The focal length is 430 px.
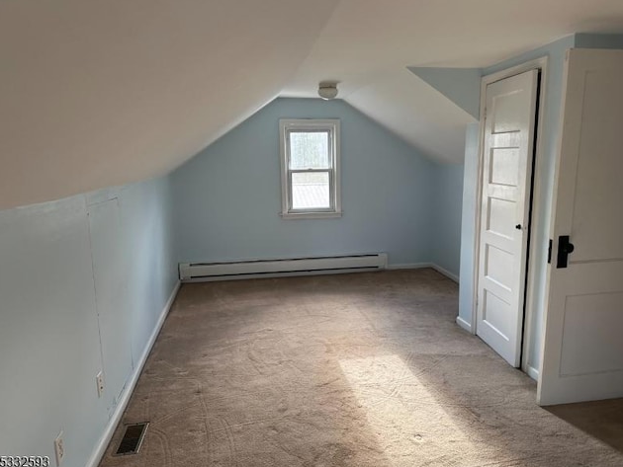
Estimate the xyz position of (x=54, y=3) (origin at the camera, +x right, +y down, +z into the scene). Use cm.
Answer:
(-38, -34, 64)

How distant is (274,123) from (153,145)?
297 centimetres

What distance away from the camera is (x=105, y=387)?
222 cm

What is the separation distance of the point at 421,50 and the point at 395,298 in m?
2.51

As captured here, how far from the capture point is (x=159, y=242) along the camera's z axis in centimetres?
395

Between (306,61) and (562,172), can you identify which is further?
(306,61)

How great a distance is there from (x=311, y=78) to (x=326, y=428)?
2612 millimetres

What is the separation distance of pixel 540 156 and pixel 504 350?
1353mm

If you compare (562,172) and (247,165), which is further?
(247,165)

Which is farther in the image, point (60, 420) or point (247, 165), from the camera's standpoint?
point (247, 165)

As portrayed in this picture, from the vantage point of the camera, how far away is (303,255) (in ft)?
17.3

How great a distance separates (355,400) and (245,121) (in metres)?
3.44

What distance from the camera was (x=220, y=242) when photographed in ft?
16.7

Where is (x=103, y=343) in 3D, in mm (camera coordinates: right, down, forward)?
(-1080, 569, 2234)

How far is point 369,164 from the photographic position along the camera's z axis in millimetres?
5204

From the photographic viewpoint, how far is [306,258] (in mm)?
5219

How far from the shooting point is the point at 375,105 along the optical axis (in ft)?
14.4

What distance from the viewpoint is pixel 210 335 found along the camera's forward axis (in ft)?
11.6

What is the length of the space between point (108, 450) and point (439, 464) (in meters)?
1.61

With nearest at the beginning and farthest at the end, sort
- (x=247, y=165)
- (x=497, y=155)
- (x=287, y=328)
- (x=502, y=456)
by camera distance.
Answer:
1. (x=502, y=456)
2. (x=497, y=155)
3. (x=287, y=328)
4. (x=247, y=165)

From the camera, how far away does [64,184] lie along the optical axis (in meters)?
1.51

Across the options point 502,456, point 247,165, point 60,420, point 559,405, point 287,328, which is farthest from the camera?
point 247,165

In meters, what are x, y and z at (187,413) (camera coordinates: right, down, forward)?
(-0.70, 1.02, 2.43)
